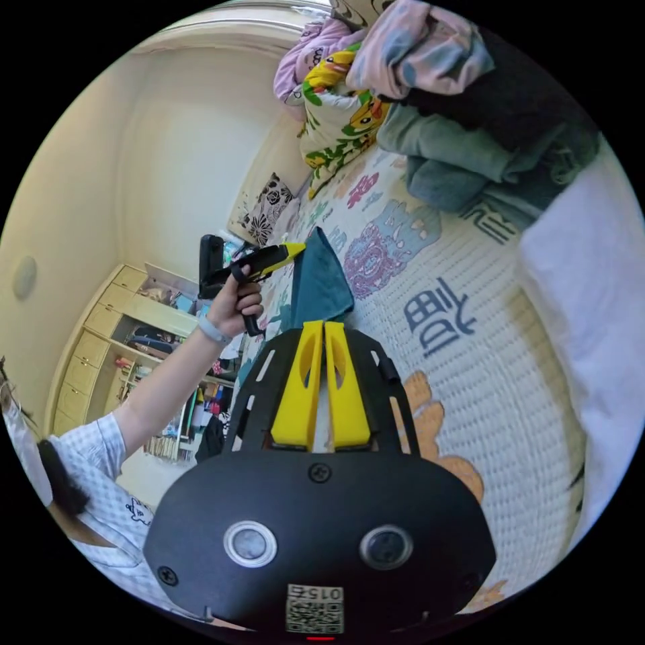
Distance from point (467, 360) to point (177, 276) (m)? Somewhere around 3.476 m.
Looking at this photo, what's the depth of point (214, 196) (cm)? 167.3 cm, roughly.
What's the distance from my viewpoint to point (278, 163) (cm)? It's about 137.6 cm away.
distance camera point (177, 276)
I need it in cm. Roughly 246.3 cm.
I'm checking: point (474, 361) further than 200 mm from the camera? no
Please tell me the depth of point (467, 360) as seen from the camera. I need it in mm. Looks like 125 mm.
